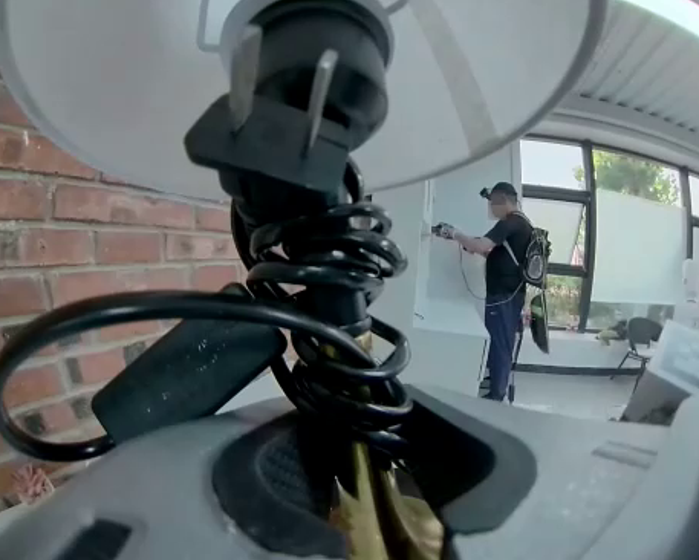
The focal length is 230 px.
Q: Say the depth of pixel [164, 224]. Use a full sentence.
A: Looking through the camera, pixel [164, 224] is about 0.34 metres away.
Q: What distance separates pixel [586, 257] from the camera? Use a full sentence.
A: Looking through the camera, pixel [586, 257] is about 1.83 metres away.
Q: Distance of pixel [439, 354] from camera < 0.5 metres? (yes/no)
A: no
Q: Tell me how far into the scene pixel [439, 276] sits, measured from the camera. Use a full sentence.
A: The z-distance from the camera to pixel [439, 276] is 2.08 metres.
